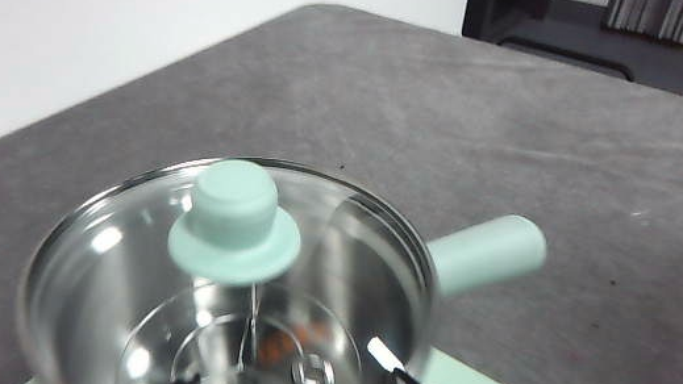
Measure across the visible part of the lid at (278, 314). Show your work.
True size ~ 15.0 cm
Opposite edges: (20, 296), (426, 325)
Size in pixels = sqrt((426 - 20)**2 + (325 - 296)**2) = 407 px
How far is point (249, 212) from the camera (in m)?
0.204
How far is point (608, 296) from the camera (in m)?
0.438
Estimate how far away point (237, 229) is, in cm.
20.6
